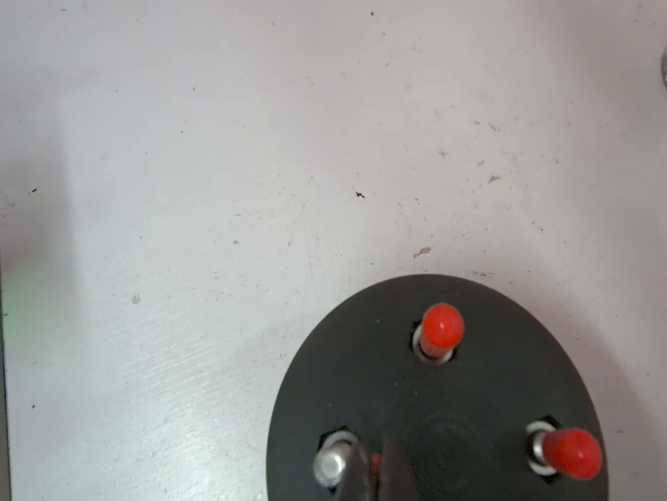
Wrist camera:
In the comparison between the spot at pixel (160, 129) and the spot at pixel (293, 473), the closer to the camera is the spot at pixel (293, 473).
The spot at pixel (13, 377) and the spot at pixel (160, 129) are 15.5 cm apart.
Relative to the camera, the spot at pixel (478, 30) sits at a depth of 30.7 cm.
